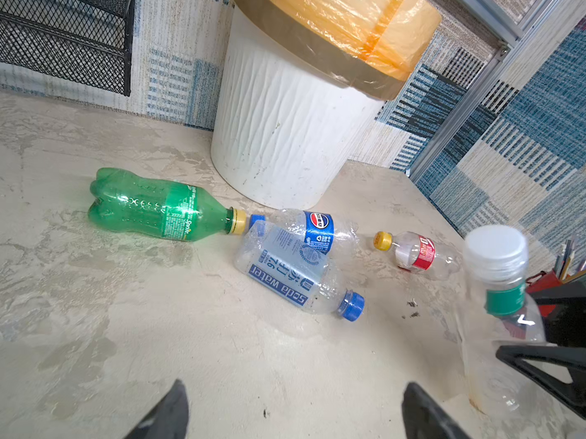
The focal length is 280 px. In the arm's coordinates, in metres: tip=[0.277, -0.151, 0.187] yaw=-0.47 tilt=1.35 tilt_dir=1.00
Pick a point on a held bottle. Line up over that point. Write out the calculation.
Held bottle: at (502, 297)
Where the gripper would land: below the picture
Offset right in the picture ≈ 0.185 m
Offset up in the picture ≈ 0.098 m
Picture right, in the arm's axes = (cos(yaw), sin(yaw)) = (cos(-0.47), sin(-0.47)) = (0.892, -0.453)
Picture up, in the arm's axes = (-sin(yaw), cos(yaw)) = (0.453, 0.892)
Move = offset right · picture right + offset up · picture up = 0.185 · (0.892, -0.453) + 0.098 · (0.453, 0.892) = (0.209, 0.004) m
Target = tip + move = (0.277, -0.151) + (0.209, 0.004) = (0.486, -0.147) m
Distance to move = √(0.209² + 0.004²) = 0.209 m
Already lined up (within 0.02 m)? 0.209 ≥ 0.02, so no
